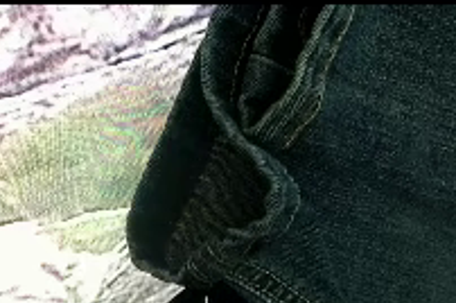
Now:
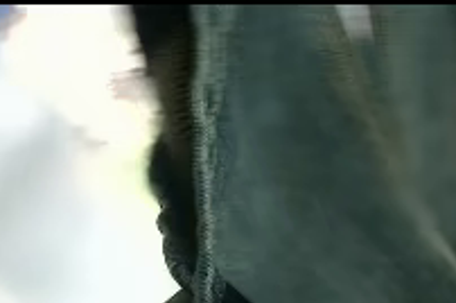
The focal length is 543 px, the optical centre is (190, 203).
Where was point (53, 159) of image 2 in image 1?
out of view
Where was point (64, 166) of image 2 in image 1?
out of view
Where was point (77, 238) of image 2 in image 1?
out of view
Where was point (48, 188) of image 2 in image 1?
out of view
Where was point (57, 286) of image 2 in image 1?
out of view
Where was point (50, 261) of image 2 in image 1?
out of view
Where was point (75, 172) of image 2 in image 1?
out of view
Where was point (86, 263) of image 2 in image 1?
out of view
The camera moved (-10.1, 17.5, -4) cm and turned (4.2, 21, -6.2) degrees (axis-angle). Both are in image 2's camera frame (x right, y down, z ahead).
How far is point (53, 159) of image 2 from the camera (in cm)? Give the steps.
In image 1: out of view, so can't triangulate
Estimated depth ≈ 20.8 cm
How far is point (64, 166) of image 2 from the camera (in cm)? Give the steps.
In image 1: out of view, so can't triangulate
Estimated depth ≈ 21.2 cm
